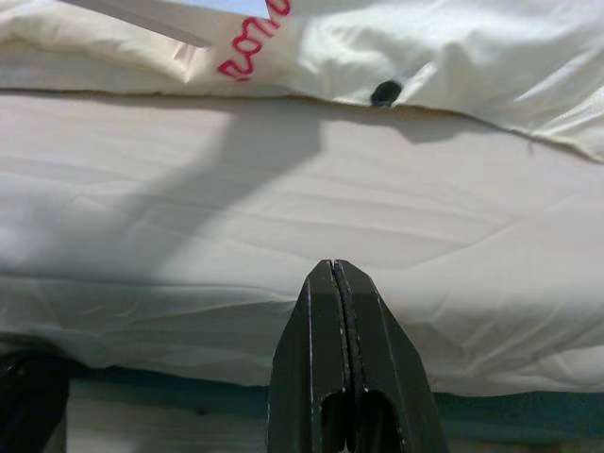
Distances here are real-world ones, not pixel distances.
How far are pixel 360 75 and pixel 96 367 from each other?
0.30 meters

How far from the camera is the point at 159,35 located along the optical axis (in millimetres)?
260

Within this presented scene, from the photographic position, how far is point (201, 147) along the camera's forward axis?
26.0 centimetres

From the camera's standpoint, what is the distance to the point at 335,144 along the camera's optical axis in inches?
10.09

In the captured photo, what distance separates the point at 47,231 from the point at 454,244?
0.24 m

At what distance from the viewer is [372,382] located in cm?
6.6

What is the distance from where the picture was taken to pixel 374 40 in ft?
0.79

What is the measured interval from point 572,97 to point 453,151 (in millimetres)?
78

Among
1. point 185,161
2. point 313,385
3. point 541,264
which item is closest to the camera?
point 313,385

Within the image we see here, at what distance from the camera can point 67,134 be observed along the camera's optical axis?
0.27 m

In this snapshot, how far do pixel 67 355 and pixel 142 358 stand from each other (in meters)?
0.06

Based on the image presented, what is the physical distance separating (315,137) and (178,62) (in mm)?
103

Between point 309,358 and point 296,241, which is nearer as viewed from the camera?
point 309,358

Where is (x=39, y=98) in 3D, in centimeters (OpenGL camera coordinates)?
(-19.3, 9.2, -28.6)

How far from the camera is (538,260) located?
0.22 metres

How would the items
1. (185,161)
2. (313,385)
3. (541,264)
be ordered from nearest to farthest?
(313,385), (541,264), (185,161)

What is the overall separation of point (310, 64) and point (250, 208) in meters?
0.10

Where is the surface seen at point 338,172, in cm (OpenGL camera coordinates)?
(2.4, 3.2, -24.6)

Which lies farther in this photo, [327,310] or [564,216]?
[564,216]

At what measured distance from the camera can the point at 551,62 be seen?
22.9cm

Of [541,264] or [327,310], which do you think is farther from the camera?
[541,264]

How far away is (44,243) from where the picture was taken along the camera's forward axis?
0.760 feet

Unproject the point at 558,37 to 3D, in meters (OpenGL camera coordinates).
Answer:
(0.148, 0.107, -0.223)
